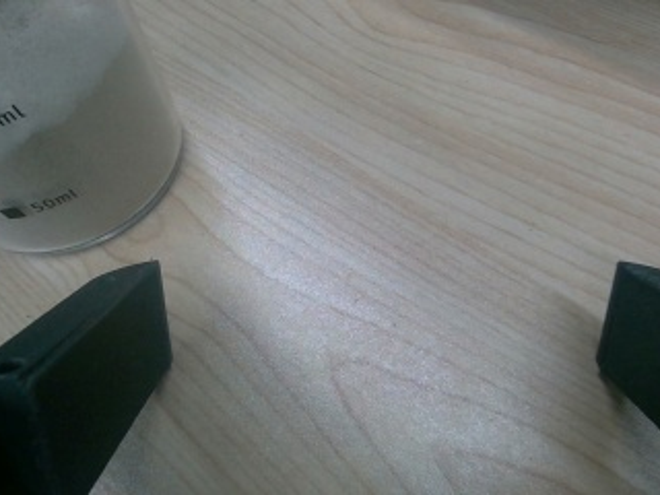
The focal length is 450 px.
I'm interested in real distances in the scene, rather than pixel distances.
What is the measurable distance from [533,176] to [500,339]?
0.042 meters

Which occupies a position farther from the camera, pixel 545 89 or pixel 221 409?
pixel 545 89

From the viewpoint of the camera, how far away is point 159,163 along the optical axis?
0.098 m

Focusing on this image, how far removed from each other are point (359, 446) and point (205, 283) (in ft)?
0.144

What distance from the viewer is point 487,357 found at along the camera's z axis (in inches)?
3.34

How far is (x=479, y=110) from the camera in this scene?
0.115 metres

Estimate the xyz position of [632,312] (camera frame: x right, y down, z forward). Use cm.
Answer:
(4.8, 1.0, 6.9)

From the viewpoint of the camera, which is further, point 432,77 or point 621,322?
point 432,77

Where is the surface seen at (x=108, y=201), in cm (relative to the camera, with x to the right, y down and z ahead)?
(-4.4, -0.9, 9.1)

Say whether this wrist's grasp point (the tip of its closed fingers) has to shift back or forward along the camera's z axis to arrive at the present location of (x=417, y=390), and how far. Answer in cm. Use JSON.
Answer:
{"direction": "back", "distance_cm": 3.0}

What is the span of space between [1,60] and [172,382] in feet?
0.188

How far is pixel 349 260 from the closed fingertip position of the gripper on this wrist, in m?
0.019

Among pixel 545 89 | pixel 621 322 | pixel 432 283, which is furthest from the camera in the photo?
pixel 545 89

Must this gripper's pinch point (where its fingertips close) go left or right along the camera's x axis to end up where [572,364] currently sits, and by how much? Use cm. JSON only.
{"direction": "right", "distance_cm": 3.4}

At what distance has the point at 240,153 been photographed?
11.0cm

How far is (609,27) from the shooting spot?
13.0 centimetres

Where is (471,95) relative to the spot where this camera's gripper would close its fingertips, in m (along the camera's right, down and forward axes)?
(0.025, -0.047, 0.006)

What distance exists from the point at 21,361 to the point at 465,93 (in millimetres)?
111

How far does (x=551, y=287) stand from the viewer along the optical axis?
9.2cm

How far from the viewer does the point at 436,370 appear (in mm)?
84

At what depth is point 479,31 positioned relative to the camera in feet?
0.427

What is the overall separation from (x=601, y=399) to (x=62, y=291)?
0.108m

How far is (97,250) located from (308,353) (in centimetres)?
5.1

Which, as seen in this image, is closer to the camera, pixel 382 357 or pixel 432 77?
pixel 382 357

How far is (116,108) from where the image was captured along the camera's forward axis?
0.269 feet

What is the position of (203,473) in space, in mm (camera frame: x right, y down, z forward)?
(-21, 38, 76)

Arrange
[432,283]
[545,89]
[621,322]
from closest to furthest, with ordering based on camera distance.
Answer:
[621,322]
[432,283]
[545,89]
